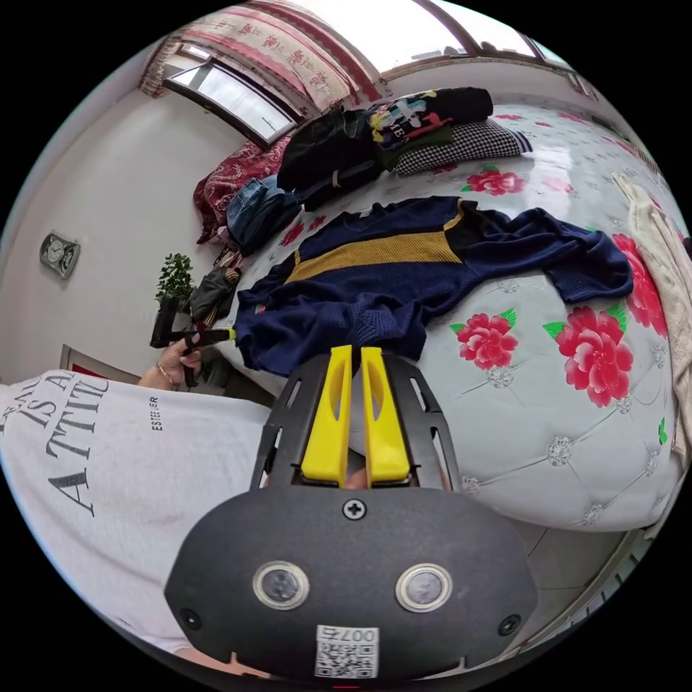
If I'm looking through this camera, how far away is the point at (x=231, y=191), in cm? 98.9 cm.
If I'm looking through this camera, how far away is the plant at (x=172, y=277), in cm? 93.3 cm.
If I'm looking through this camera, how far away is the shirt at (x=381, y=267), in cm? 33.7 cm.
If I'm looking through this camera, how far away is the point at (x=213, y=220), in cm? 116.4 cm.
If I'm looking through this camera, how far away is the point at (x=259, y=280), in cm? 63.5 cm.
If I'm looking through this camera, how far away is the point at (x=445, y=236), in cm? 27.8 cm.
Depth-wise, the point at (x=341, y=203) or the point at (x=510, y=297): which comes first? The point at (x=510, y=297).
